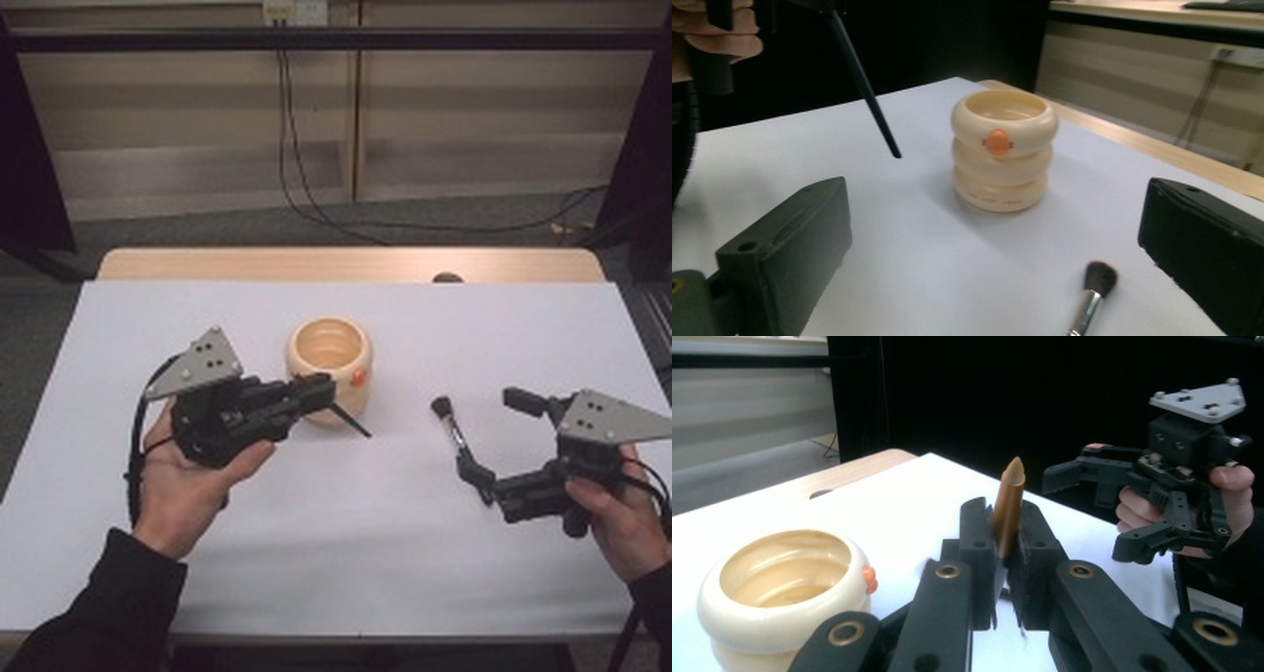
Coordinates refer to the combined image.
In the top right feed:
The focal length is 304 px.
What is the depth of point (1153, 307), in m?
0.220
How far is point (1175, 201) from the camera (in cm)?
7.5
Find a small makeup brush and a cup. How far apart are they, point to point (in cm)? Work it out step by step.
Small makeup brush: pixel (1093, 294), depth ≈ 21.6 cm
Cup: pixel (1004, 149), depth ≈ 25.3 cm
Gap in the image plane ≈ 12.2 cm
Depth gap = 25.3 - 21.6 = 3.7 cm
Distance = √(gap in the image plane² + depth gap²) = √(12.2² + 3.7²) = 12.7 cm
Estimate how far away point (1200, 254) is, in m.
0.069
